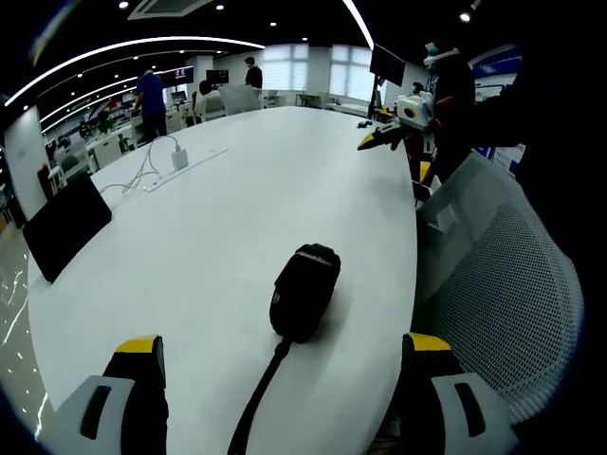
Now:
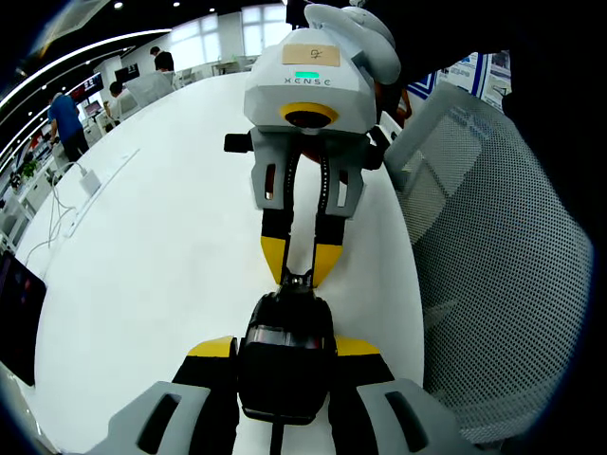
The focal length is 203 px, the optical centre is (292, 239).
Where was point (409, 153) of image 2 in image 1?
[438, 209]
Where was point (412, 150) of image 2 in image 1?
[440, 207]
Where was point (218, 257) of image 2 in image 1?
[279, 236]
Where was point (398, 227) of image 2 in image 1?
[412, 257]
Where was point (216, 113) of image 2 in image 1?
[299, 142]
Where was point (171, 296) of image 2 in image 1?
[237, 248]
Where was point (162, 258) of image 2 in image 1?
[238, 225]
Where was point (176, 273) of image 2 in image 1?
[246, 236]
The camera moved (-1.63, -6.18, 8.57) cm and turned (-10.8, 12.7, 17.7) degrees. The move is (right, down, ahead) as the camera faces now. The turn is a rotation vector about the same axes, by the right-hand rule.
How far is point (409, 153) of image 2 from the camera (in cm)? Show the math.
In image 1: (438, 209)
Lens distortion: too large to triangulate
Depth by eye ≈ 29.3 cm
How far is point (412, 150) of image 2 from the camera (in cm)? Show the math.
In image 1: (440, 207)
Lens distortion: too large to triangulate
Depth by eye ≈ 28.7 cm
